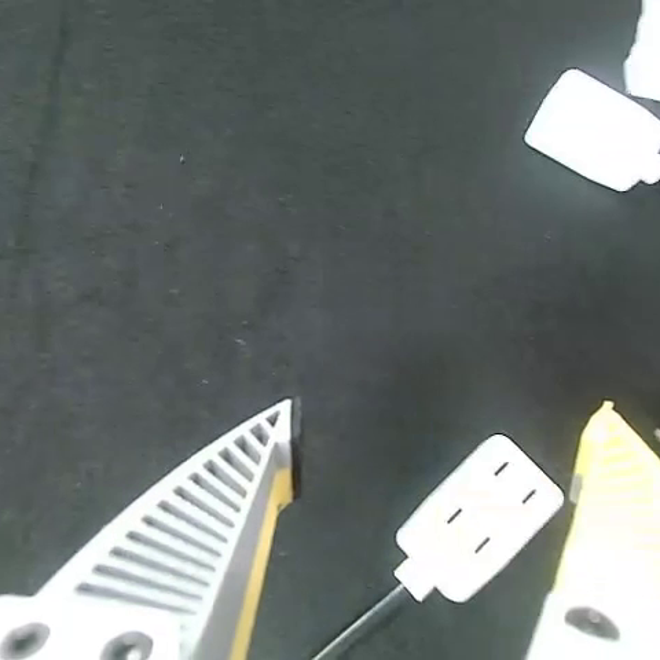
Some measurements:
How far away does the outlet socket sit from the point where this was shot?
228 mm
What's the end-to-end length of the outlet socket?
67 mm
